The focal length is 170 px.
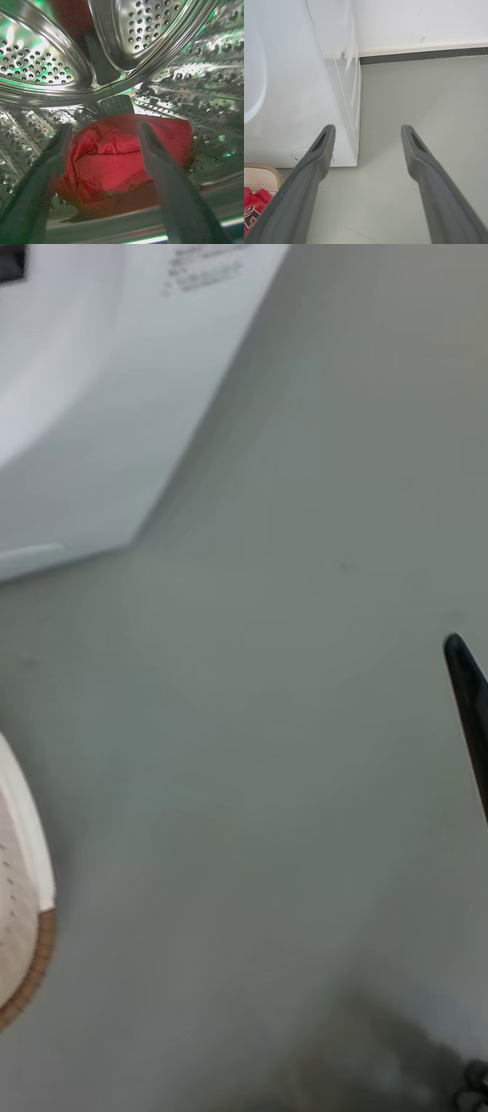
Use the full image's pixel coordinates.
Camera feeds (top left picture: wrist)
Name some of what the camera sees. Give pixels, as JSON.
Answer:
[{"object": "clothes", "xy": [122, 162]}]

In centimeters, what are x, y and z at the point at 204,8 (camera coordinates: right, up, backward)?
(13.9, 19.3, -28.4)

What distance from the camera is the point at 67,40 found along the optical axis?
30.0cm

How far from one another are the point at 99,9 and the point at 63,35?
3.04 inches

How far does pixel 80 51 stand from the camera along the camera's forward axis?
323 millimetres

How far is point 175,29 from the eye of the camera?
0.317 m

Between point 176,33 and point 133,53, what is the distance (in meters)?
0.090

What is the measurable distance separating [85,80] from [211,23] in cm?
25.7

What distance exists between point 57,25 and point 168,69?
0.223m

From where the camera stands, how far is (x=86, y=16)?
273 mm

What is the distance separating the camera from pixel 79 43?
311mm

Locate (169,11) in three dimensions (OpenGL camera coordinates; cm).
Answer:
(8.6, 19.9, -30.0)

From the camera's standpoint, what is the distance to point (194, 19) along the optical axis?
30.0 centimetres

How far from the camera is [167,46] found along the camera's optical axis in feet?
1.105

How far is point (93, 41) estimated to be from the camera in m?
0.312
